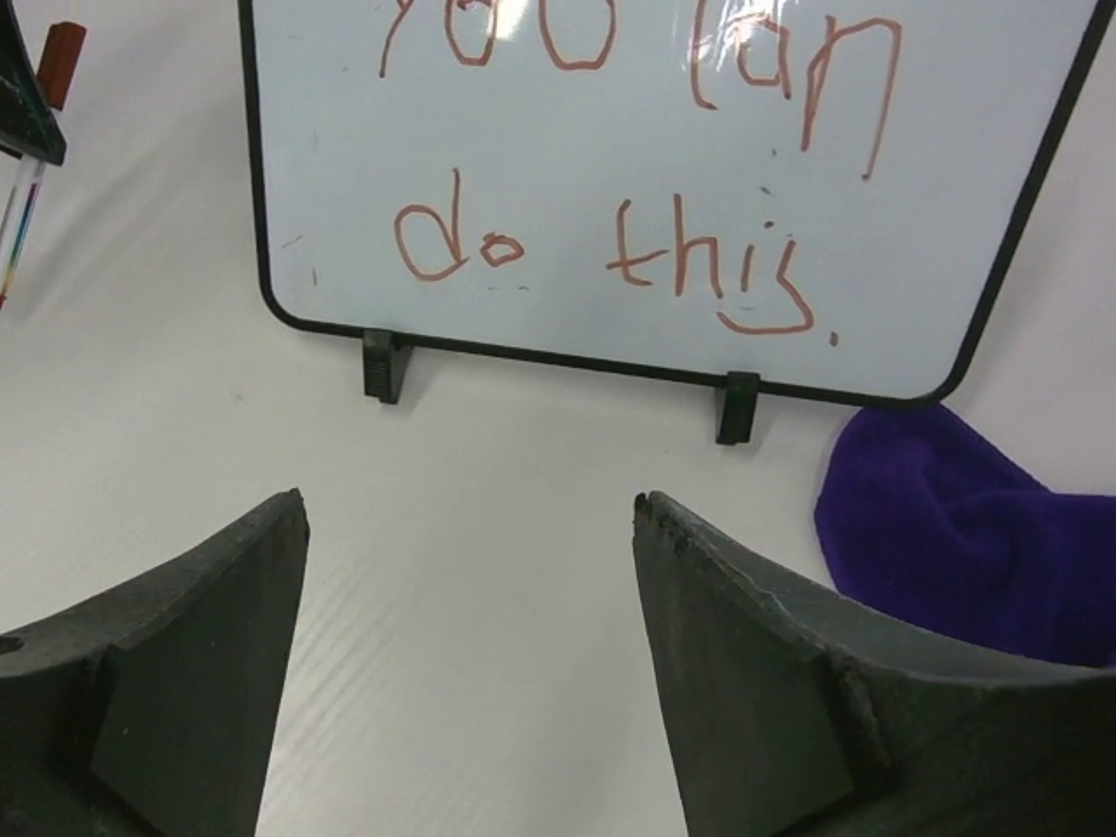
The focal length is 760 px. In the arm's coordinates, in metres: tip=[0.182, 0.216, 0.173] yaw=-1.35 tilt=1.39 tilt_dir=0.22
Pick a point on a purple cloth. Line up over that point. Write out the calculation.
Purple cloth: at (1041, 574)
Going straight down, the gripper lands at: (488, 665)
Offset right in the image ≈ 0.207 m
Offset up in the image ≈ 0.025 m
Image right, in the arm's axes = (cos(yaw), sin(yaw)) = (cos(-1.35), sin(-1.35)) = (0.219, -0.976)
Image up, in the arm's axes = (-sin(yaw), cos(yaw)) = (0.976, 0.219)
Move = offset right × image right + offset up × image up = 0.207 × (0.219, -0.976) + 0.025 × (0.976, 0.219) = (0.070, -0.197) m
Target = tip + move = (0.182, 0.216) + (0.070, -0.197) = (0.252, 0.019) m
Distance to move = √(0.070² + (-0.197)²) = 0.209 m
Lined up before moving (within 0.02 m)? 0.209 ≥ 0.02, so no
